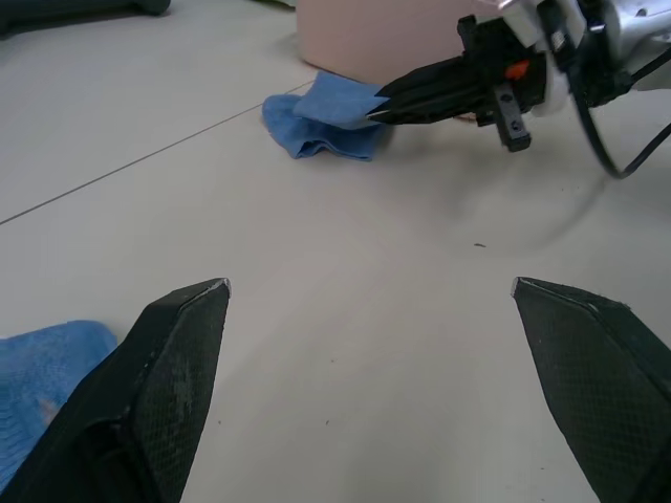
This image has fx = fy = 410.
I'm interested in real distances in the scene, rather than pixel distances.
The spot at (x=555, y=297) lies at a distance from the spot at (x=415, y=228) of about 0.19 m.
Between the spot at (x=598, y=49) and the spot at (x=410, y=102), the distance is 0.11 m.
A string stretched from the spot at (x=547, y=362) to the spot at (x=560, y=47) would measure 0.21 m.
